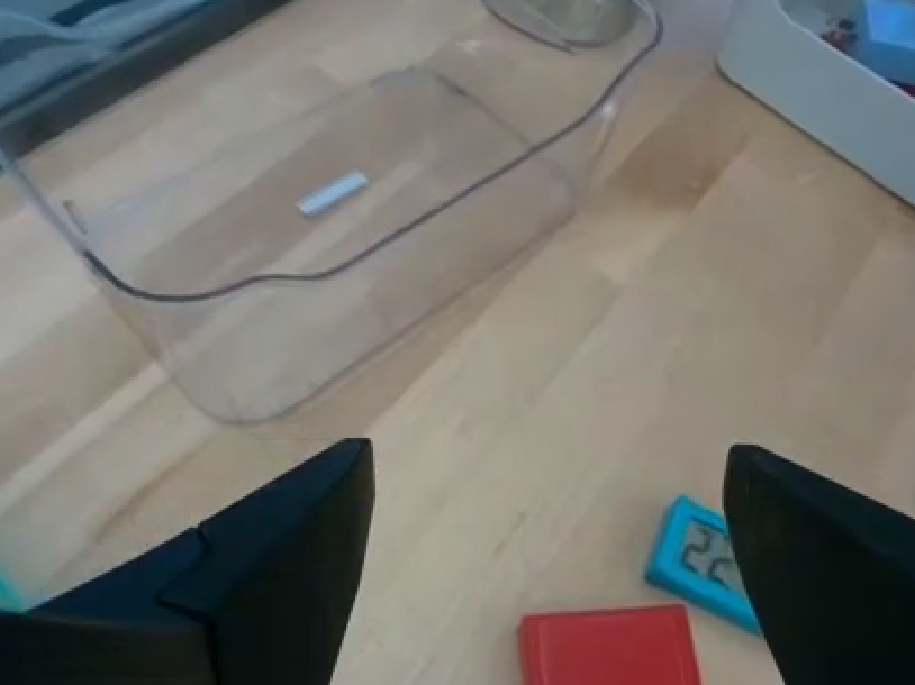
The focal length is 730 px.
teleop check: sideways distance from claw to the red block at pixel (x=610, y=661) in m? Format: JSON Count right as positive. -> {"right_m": 0.036}
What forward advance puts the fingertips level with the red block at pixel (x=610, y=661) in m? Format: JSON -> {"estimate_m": 0.107}
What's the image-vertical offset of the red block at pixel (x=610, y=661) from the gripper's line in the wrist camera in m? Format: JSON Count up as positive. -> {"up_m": -0.138}
